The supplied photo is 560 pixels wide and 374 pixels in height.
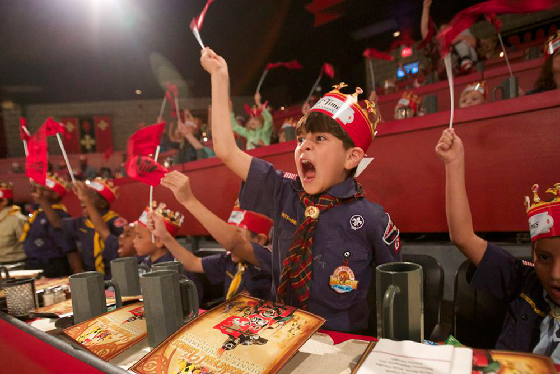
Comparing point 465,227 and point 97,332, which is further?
point 465,227

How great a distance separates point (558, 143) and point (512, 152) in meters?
0.19

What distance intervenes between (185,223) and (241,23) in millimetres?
3543

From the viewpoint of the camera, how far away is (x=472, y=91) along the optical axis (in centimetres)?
233

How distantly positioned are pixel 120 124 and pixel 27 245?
8.85 meters

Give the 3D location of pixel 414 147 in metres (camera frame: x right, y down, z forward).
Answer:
(0.81, -0.24, 2.22)

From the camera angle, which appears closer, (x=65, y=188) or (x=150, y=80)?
(x=65, y=188)

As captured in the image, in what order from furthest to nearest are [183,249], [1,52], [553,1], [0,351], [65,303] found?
[1,52] > [183,249] > [65,303] > [0,351] > [553,1]

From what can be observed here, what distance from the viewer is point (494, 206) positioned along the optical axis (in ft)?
6.49

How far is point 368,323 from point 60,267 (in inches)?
130

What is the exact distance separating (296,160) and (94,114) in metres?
11.9

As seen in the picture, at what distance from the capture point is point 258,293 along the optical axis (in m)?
1.81

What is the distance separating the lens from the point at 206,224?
5.00 ft

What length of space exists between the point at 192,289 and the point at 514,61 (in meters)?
5.21

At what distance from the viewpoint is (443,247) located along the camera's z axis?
224cm

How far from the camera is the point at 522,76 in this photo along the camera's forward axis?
375cm

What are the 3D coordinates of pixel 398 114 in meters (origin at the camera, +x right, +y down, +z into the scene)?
(0.87, -0.53, 2.70)

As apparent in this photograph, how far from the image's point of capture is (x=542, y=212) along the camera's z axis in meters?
1.03

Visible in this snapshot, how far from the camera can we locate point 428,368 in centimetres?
60

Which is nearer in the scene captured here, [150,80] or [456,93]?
[456,93]

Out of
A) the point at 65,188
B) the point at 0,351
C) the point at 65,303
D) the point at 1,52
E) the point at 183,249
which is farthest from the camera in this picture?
the point at 1,52

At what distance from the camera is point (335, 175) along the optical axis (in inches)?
46.8

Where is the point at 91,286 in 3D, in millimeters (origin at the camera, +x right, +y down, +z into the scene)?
(-522, 275, 1018)
